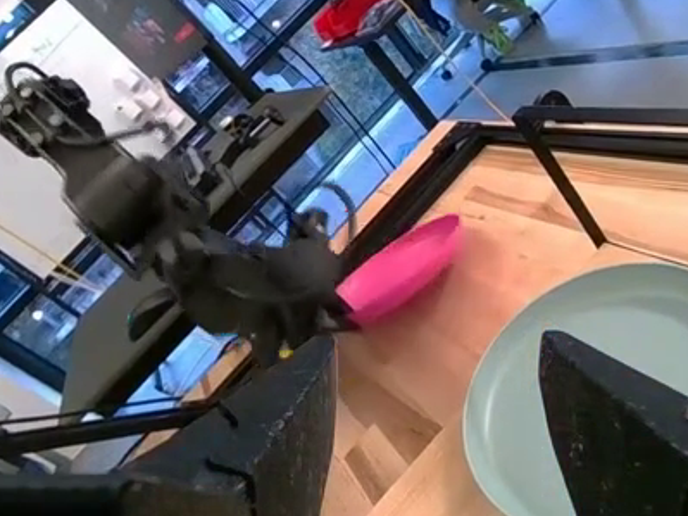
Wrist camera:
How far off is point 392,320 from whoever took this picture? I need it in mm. 654 mm
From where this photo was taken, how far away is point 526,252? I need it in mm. 569 mm
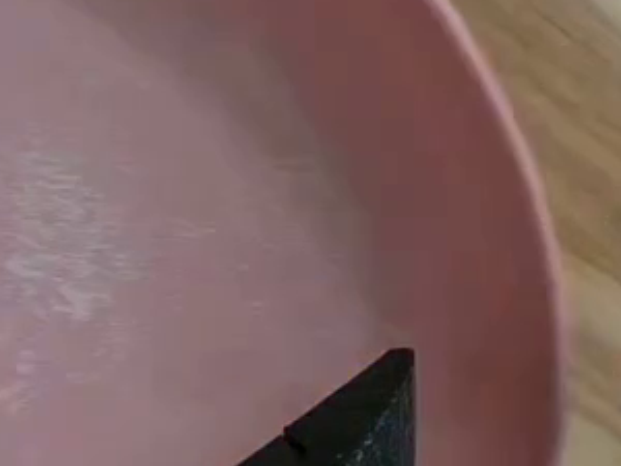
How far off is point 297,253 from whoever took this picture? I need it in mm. 143 mm
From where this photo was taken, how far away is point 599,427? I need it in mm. 147 mm
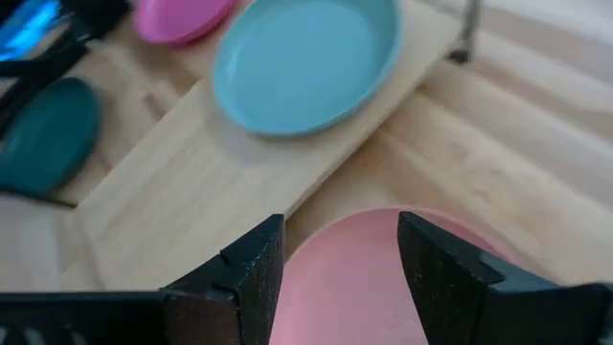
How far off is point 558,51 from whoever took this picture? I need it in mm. 276 mm
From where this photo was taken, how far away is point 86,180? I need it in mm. 440 mm
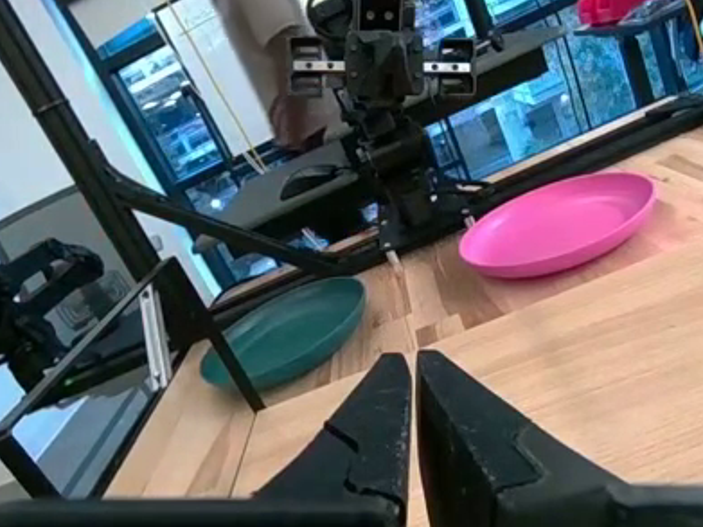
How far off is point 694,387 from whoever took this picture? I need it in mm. 275 mm
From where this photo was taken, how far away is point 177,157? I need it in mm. 3619 mm
